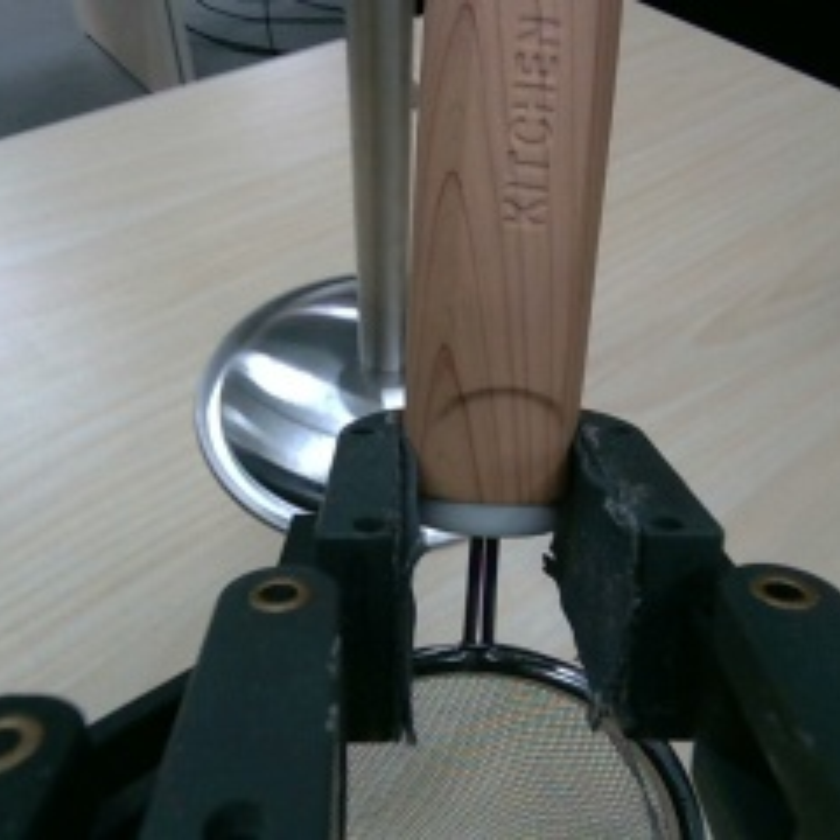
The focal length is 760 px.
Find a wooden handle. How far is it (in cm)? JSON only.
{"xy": [519, 54], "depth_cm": 8.7}
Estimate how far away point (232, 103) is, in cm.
45.4
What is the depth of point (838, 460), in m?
0.293
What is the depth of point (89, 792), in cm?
5.9
